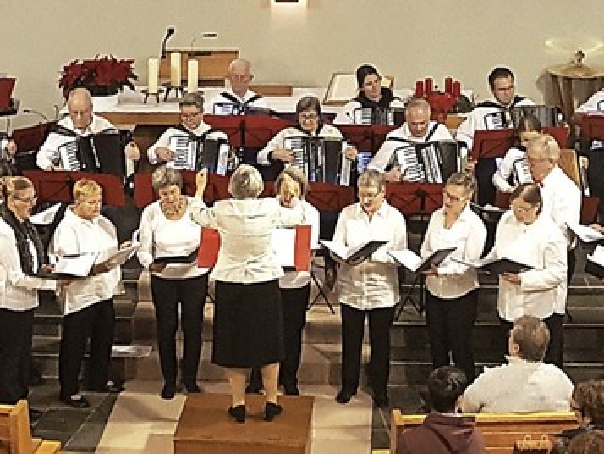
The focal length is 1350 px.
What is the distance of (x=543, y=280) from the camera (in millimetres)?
7210

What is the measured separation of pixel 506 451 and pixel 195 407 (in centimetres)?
171

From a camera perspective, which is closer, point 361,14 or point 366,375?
point 366,375

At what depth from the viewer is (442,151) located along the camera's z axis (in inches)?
346

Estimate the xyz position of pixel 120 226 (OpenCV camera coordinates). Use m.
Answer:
(-1.30, -0.01, 9.65)

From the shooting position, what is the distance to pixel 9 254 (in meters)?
7.11

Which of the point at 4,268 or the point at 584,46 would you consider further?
the point at 584,46

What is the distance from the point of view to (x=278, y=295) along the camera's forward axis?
6776 millimetres

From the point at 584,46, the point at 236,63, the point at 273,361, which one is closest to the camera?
the point at 273,361

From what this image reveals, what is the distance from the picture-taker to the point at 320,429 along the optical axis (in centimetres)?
758

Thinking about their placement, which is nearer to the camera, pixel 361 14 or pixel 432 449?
pixel 432 449

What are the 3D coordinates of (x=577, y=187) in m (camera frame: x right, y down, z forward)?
(1.63, -0.24, 8.11)

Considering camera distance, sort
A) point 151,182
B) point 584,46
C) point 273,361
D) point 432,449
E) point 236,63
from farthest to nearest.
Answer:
point 584,46 > point 236,63 > point 151,182 > point 273,361 > point 432,449

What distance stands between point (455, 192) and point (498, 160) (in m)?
1.53

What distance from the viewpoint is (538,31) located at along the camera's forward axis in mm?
13898

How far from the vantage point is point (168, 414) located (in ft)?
25.5

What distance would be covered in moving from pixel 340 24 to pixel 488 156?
5420 millimetres

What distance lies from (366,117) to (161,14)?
16.0ft

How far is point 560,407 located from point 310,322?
2.87 metres

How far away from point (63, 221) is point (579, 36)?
7.85m

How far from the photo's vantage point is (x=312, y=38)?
14.0 meters

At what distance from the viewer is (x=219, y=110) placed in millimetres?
10083

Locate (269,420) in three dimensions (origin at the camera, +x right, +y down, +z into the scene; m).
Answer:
(-0.16, 0.94, 6.55)
